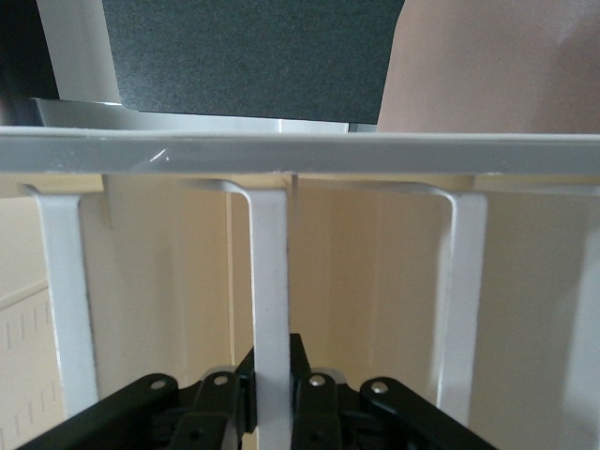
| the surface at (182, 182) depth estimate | 131 millimetres. |
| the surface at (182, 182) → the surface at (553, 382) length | 195 millimetres. |
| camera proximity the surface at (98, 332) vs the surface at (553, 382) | The surface at (98, 332). |
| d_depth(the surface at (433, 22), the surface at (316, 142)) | 270 millimetres. |
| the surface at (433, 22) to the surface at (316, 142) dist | 357 millimetres. |
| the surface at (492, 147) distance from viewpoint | 113 millimetres. |
